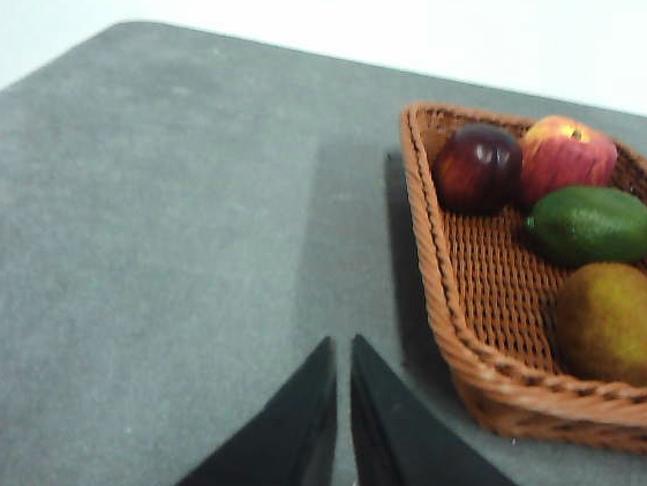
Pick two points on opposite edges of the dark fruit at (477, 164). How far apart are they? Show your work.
Actual span ≈ 6.6 cm
Opposite edges: (477, 122), (477, 212)
Span in the image = 212 - 122 = 90 px
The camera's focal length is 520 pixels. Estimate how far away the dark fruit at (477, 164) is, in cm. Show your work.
Distance from the camera = focal length × actual span / span in the image = 520 × 6.6 / 90 = 38.1 cm
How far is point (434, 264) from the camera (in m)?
0.246
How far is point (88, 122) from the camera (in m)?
0.417
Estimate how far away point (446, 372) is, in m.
0.269
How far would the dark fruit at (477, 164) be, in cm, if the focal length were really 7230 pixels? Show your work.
Distance from the camera = focal length × actual span / span in the image = 7230 × 6.6 / 90 = 530.2 cm
